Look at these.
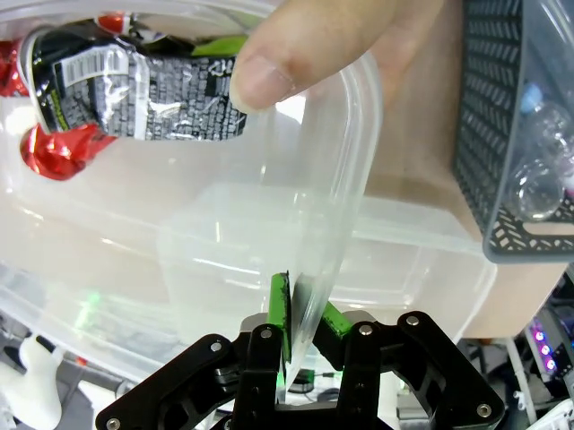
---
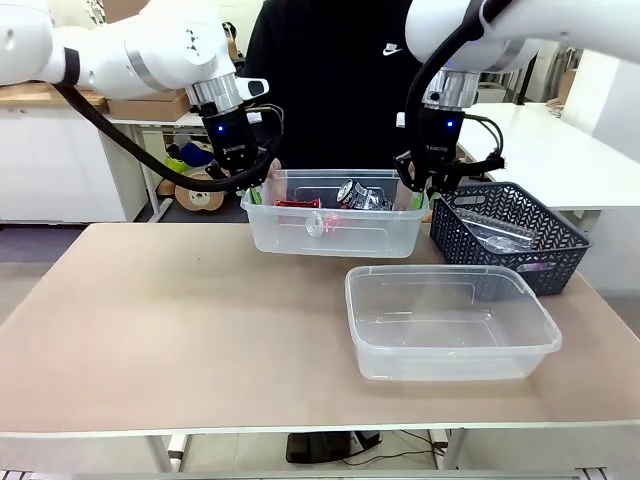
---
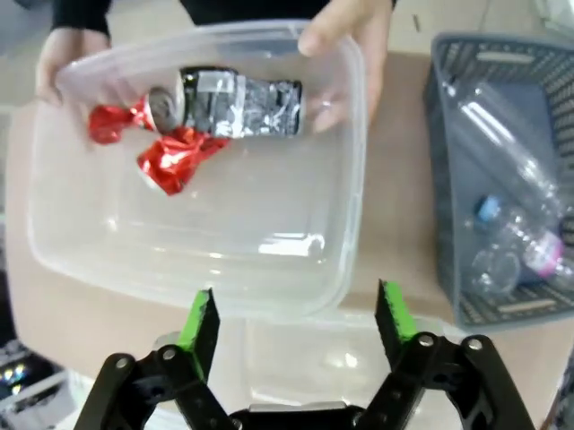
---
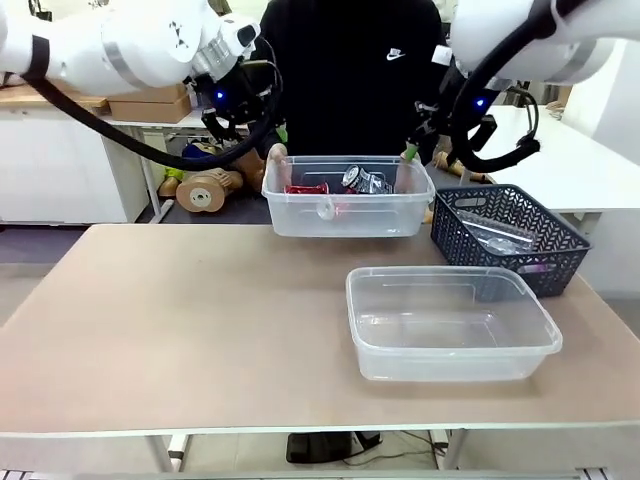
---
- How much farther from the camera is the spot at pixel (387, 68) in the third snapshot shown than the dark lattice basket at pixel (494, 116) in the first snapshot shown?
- 19.8 centimeters
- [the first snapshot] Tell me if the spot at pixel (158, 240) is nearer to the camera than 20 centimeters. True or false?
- false
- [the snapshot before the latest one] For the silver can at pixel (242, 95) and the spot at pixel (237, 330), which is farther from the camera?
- the spot at pixel (237, 330)
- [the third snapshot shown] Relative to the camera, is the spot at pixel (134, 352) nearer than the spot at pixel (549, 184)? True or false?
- false
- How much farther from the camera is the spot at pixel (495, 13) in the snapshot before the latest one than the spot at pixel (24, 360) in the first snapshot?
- 55.6 centimeters
